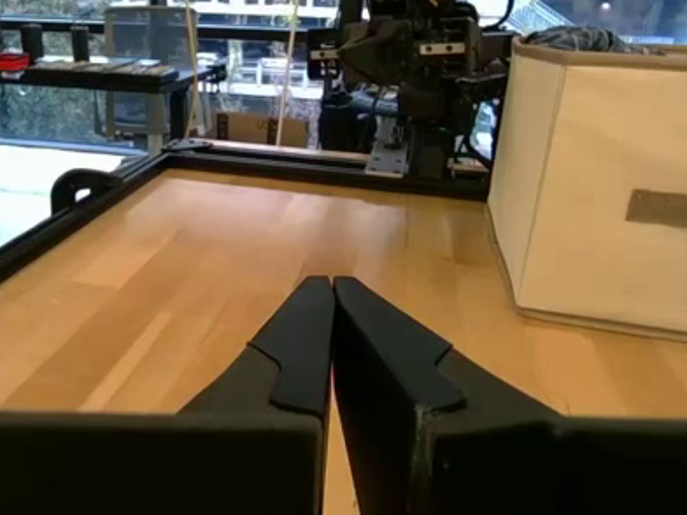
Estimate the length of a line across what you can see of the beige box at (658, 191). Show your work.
Actual size ≈ 21.8 cm
Edges: (644, 330), (674, 50)
Size in pixels = √((674 − 644)² + (330 − 50)²) = 282 px
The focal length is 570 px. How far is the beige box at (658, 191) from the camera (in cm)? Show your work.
Distance = focal length × actual size ÷ size in pixels = 570 × 21.8 ÷ 282 = 44.1 cm
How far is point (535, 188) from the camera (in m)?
0.45
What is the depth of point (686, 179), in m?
0.41
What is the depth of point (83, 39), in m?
2.44
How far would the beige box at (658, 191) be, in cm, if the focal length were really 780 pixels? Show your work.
Distance = focal length × actual size ÷ size in pixels = 780 × 21.8 ÷ 282 = 60.3 cm
